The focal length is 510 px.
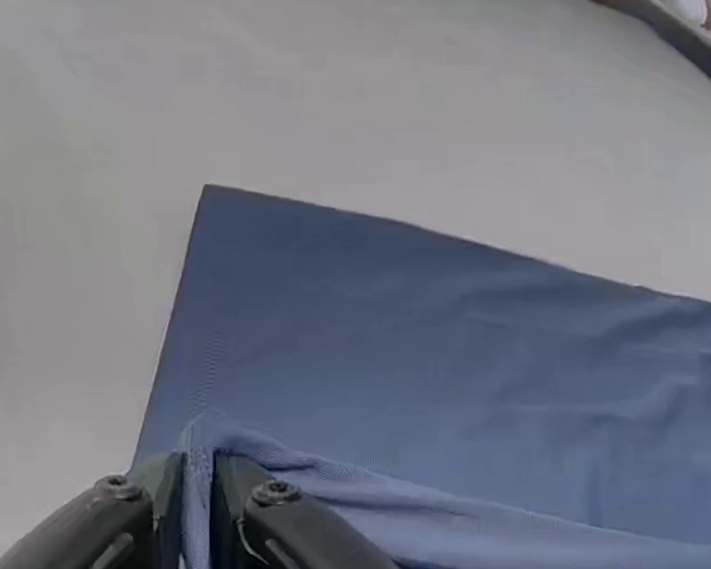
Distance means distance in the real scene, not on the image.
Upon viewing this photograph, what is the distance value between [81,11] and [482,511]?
1.522 ft

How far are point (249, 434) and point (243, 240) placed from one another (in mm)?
95

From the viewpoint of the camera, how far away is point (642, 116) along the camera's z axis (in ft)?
1.70

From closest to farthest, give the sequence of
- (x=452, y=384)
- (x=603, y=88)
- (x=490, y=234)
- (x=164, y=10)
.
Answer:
(x=452, y=384), (x=490, y=234), (x=164, y=10), (x=603, y=88)

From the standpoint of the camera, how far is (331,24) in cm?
43.5

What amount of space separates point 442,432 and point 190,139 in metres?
0.20

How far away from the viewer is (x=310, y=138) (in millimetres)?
293

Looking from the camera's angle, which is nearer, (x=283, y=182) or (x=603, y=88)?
(x=283, y=182)

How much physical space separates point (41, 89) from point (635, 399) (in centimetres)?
38.0

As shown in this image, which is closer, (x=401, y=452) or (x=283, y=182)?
(x=401, y=452)

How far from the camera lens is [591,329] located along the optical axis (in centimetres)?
24.0

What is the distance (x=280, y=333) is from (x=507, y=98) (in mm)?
333

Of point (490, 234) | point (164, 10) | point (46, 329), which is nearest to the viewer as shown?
point (46, 329)

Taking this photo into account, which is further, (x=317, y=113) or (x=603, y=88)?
(x=603, y=88)

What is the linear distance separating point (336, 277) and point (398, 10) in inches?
17.02

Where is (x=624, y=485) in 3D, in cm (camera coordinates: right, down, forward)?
(11.8, 8.3, 19.0)

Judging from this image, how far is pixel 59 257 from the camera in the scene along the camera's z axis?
0.19 meters

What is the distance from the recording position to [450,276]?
0.773 ft

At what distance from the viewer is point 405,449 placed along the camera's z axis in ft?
0.57

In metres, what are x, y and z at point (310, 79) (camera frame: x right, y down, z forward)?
(-0.027, -0.147, 0.346)

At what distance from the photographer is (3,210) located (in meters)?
0.19

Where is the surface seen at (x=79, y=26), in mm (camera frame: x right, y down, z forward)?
(-215, -214, 332)

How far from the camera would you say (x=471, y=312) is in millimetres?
223
